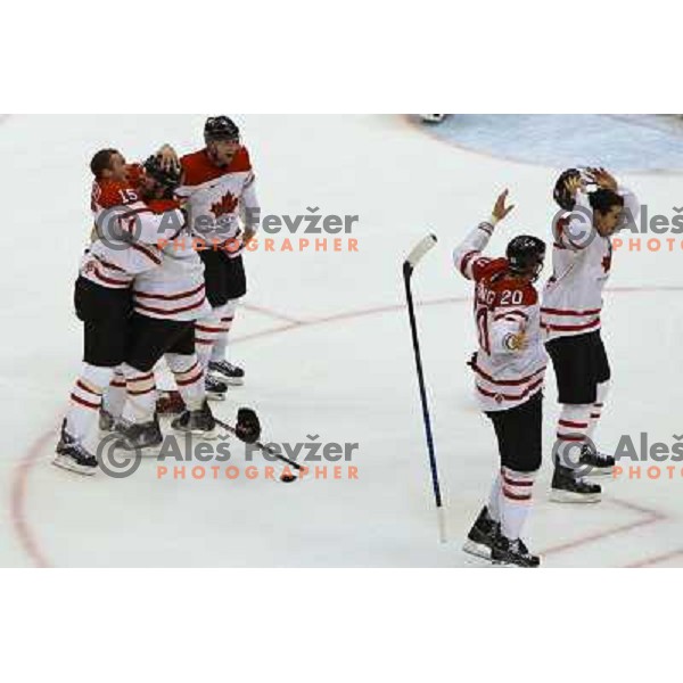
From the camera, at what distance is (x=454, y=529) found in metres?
15.2

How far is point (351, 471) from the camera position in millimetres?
16172

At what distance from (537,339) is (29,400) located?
363cm

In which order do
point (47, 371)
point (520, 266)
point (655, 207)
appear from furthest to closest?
point (655, 207), point (47, 371), point (520, 266)

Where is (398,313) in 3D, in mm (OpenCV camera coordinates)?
(247, -120, 19469)

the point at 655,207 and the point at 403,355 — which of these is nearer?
the point at 403,355

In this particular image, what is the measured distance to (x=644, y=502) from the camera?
15609mm

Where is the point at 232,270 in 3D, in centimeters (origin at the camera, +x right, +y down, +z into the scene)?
(-42, -27, 1733)

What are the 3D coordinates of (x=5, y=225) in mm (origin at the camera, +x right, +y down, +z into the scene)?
(-1637, -562, 22062)

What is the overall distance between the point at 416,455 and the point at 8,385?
2111mm

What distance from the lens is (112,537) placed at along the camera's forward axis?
15039 mm

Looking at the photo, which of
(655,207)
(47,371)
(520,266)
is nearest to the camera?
(520,266)

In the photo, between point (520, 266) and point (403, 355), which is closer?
point (520, 266)

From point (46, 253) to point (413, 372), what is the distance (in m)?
3.53

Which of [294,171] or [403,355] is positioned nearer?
[403,355]

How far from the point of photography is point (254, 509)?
1552 centimetres

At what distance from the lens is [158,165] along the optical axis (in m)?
15.6

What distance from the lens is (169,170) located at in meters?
15.6

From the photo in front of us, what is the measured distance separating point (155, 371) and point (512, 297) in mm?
4111

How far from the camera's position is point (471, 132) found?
81.9 feet

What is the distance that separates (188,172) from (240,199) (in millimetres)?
495

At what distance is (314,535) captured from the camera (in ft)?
49.4

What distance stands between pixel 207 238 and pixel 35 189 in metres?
6.35
